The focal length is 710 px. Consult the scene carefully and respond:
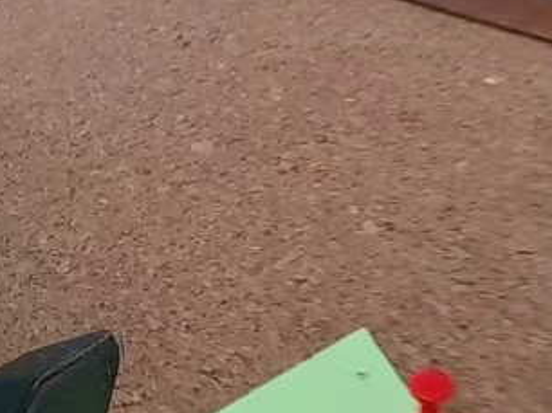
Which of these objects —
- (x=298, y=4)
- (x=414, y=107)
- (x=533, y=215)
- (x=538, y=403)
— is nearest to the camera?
(x=538, y=403)

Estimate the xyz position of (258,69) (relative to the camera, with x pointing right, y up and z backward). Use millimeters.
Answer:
(-5, 38, -204)

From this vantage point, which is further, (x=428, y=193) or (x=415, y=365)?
(x=428, y=193)

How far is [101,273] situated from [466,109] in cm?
9.3

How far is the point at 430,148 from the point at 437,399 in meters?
0.076

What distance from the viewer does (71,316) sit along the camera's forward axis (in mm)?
146

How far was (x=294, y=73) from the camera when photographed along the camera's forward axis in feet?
0.652

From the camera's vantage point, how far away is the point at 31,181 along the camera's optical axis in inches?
7.27

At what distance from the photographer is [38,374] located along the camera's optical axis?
7.9cm

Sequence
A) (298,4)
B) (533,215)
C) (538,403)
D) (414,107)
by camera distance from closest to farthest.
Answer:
(538,403), (533,215), (414,107), (298,4)

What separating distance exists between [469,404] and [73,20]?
0.194 meters

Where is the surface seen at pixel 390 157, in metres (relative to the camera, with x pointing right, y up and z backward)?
(0.026, 0.011, -0.164)

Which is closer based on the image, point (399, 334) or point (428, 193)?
point (399, 334)

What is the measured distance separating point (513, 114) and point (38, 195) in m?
0.116

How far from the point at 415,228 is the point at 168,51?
0.109 m

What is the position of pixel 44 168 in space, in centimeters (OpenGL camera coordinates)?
(-6.0, 1.0, -18.8)

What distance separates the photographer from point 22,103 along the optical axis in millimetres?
215

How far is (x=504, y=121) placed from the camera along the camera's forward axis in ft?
0.546

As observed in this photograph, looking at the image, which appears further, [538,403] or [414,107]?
[414,107]

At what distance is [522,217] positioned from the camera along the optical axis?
0.143 meters

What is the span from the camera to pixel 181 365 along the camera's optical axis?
0.432ft

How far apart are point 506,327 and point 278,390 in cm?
4.2

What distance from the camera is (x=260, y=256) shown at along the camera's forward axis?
0.149 metres
